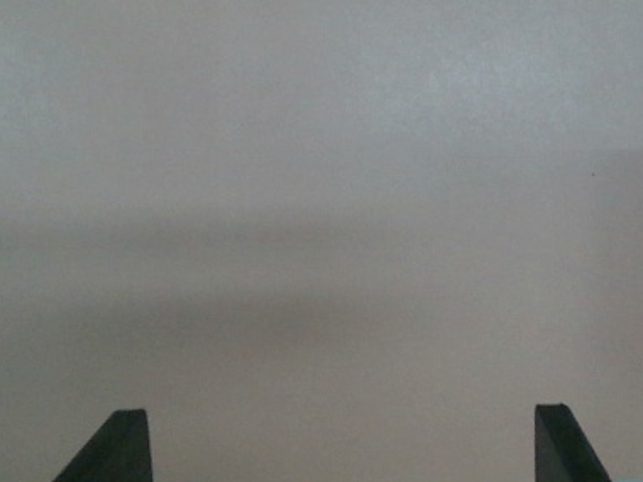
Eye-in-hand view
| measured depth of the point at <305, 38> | 59.5 centimeters |
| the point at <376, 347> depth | 63.6 centimeters |
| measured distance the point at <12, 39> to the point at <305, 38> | 27.0 centimeters |
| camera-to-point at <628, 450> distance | 63.3 centimeters |
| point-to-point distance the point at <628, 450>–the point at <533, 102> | 35.4 centimeters |
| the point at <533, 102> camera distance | 58.7 centimeters |
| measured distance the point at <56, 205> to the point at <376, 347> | 32.9 centimeters |
